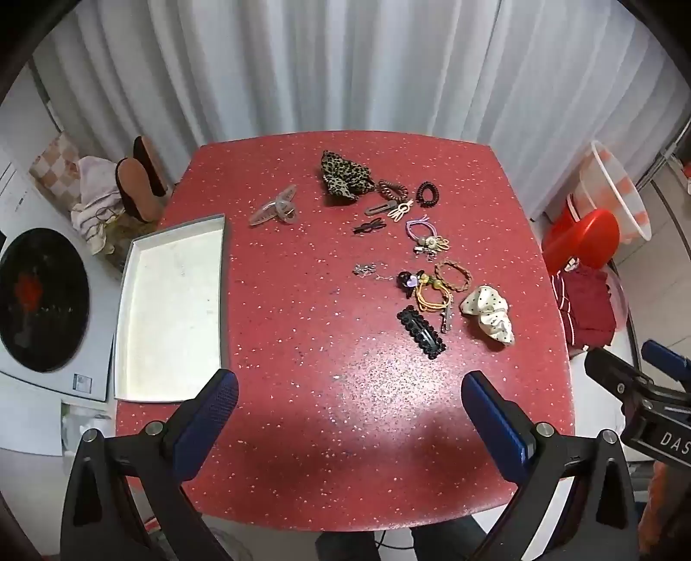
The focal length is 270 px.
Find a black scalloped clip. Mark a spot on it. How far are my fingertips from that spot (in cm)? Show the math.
Where the fingertips would meet: at (348, 364), depth: about 13.1 cm
Black scalloped clip: at (411, 318), depth: about 35.7 cm
Ahead = object depth - fingertip depth = 35.7 - 13.1 = 22.6 cm
Right of the fingertips: about 8.6 cm
Down from the fingertips: about -0.3 cm
Distance = sqrt(ahead^2 + right^2 + down^2) = sqrt(22.6^2 + 8.6^2 + (-0.3)^2) = 24.2 cm
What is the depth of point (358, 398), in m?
0.316
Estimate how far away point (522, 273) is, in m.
0.397
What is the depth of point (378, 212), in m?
0.432
